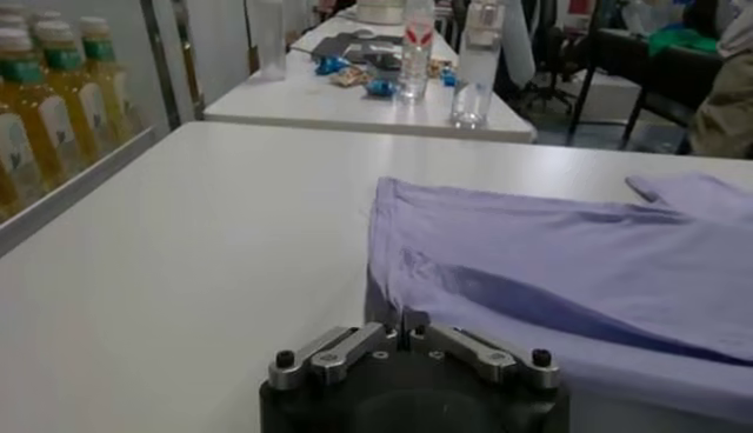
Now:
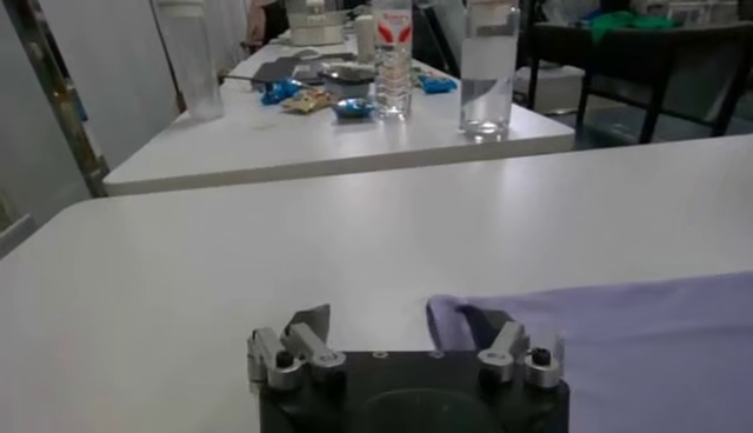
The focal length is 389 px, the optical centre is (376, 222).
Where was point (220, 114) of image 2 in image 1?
[283, 77]
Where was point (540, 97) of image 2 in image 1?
[596, 103]
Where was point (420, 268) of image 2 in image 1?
[376, 185]
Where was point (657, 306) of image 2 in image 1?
[488, 220]
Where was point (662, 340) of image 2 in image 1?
[477, 231]
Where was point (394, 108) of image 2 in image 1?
[411, 93]
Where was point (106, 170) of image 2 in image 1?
[203, 103]
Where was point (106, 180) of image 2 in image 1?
[206, 111]
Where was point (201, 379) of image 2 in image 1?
[254, 206]
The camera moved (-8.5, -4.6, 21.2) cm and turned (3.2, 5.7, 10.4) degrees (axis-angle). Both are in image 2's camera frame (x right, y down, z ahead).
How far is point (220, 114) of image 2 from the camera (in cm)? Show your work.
In image 1: (283, 77)
Lens distortion: small
With the camera's turn undone = (283, 77) rotated by (-3.2, -5.7, -10.4) degrees = (220, 120)
Shift in y = 120 − 114 = 6 px, too small to triangulate
Depth by eye ≈ 68.5 cm
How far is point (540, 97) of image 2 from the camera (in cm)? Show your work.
In image 1: (596, 103)
Lens distortion: small
With the camera's turn undone = (596, 103) rotated by (-3.2, -5.7, -10.4) degrees = (523, 99)
Shift in x = 523 − 540 = -17 px
Pixels from centre = 523 − 376 = 147 px
Depth = (focal length × move right − pixels from centre × move ahead) / shift = (389 × (-8.5) − 147 × 21.2) / (-17) = (-3306.5 − 3116.4) / (-17) = -6422.9 / (-17) = 377.8 cm
